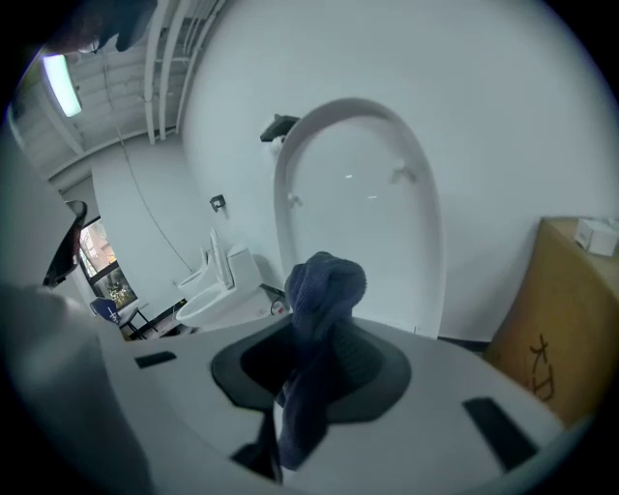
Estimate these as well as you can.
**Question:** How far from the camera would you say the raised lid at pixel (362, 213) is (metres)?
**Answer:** 0.281

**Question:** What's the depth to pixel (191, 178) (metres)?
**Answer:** 1.752

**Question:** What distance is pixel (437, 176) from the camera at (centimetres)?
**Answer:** 30.3

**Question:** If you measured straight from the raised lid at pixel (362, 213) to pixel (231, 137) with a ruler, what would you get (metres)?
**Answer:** 1.012

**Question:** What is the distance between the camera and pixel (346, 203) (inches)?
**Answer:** 11.6

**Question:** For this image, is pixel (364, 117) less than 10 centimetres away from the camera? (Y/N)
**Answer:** N

